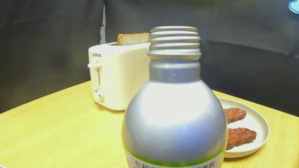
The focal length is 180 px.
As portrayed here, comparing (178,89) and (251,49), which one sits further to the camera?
(251,49)

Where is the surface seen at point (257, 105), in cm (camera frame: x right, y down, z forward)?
(29.7, 6.0, 41.2)

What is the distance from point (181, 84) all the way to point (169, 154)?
0.039 metres

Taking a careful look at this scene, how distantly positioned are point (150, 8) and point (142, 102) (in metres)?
0.748

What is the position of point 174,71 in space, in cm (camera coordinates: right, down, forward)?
(1.2, -0.7, 8.2)

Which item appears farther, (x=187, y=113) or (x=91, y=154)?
(x=91, y=154)

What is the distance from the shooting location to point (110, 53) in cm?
38.2

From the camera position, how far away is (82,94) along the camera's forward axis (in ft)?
1.754

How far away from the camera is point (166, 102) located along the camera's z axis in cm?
8.0

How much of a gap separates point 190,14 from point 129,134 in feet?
2.054

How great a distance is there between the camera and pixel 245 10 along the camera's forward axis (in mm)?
448

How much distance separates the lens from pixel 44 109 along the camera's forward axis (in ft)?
1.428

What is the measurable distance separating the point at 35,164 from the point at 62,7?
34.13 inches

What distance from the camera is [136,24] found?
805 millimetres

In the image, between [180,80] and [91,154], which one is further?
[91,154]

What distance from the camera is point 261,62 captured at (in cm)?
45.4

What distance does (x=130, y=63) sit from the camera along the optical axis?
0.407 metres
